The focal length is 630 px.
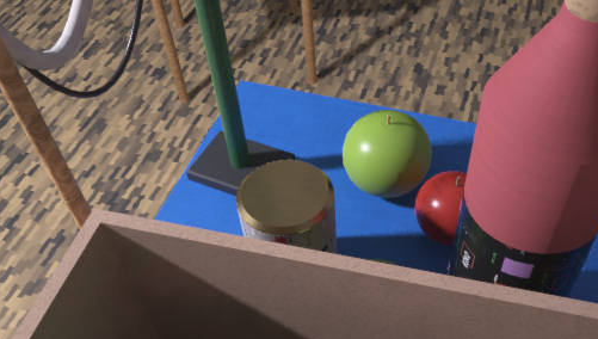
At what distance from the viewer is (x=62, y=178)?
401 millimetres

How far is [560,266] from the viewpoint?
0.377m

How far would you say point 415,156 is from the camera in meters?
0.554

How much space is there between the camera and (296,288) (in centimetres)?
38.0

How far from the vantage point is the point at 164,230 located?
37.9cm

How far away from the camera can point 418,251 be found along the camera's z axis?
0.559 m

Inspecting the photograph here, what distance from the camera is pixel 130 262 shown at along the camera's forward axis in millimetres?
414

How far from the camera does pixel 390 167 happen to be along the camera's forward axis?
551 millimetres

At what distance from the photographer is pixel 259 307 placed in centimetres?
41.2
